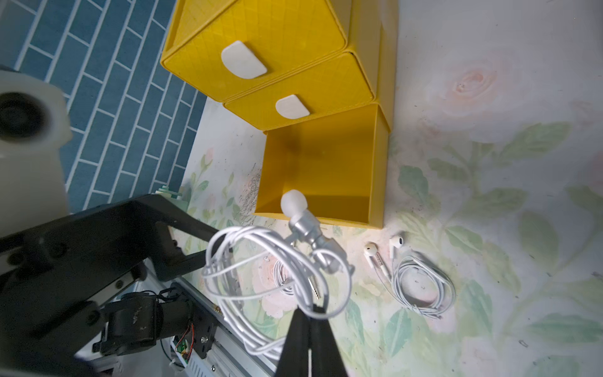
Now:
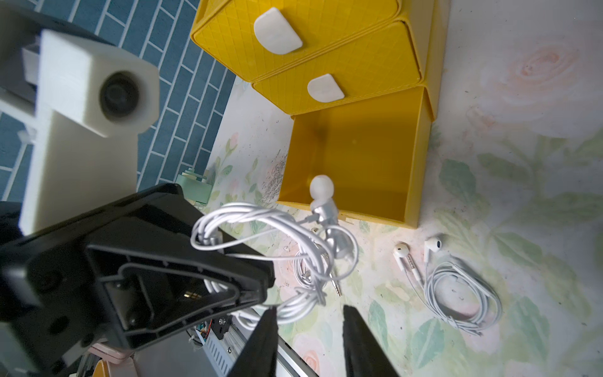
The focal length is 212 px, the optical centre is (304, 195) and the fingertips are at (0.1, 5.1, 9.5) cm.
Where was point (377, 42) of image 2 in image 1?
[332, 69]
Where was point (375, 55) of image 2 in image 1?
[332, 78]
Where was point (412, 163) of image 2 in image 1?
[372, 170]
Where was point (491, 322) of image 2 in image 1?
[447, 305]
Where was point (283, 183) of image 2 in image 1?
[259, 195]
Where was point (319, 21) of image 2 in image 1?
[280, 51]
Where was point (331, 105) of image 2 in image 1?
[299, 121]
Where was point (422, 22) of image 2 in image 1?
[369, 50]
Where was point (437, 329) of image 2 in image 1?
[405, 317]
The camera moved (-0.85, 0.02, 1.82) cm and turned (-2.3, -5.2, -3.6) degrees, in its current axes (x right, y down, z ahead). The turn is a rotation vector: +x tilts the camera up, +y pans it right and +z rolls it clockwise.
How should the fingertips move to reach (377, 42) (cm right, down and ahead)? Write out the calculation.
In image 1: (332, 69)
Lens distortion: small
Corrected for the turn = (332, 69) rotated by (2.3, 5.2, 3.6) degrees = (361, 57)
Disparity in x = 361 - 377 = -16 px
Pixels from centre = 361 - 304 = 57 px
Depth = (focal length · move right - pixels from centre · move ahead) / disparity = (212 · (-0.85) - 57 · 1.82) / (-16) = (-180.2 - 103.74) / (-16) = -283.94 / (-16) = 17.7 cm
Right of the camera ≈ 6.1 cm
Down from the camera ≈ -11.8 cm
From the fingertips = (right, down, depth) - fingertips = (6.1, -11.8, 17.7) - (0.1, 5.1, 9.5) = (6.0, -16.9, 8.2) cm
Between the fingers? no
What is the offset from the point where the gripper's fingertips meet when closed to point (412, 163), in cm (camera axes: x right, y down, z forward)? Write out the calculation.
In image 1: (372, 170)
Lens distortion: small
Corrected for the turn = (372, 170) rotated by (2.3, 5.2, 3.6) degrees = (396, 165)
Disparity in x = 396 - 412 = -16 px
Pixels from centre = 396 - 304 = 92 px
Depth = (focal length · move right - pixels from centre · move ahead) / disparity = (212 · (-0.85) - 92 · 1.82) / (-16) = (-180.2 - 167.44) / (-16) = -347.64 / (-16) = 21.7 cm
Right of the camera ≈ 11.1 cm
Down from the camera ≈ -3.0 cm
From the fingertips = (right, down, depth) - fingertips = (11.1, -3.0, 21.7) - (0.1, 5.1, 9.5) = (11.0, -8.1, 12.2) cm
Between the fingers? no
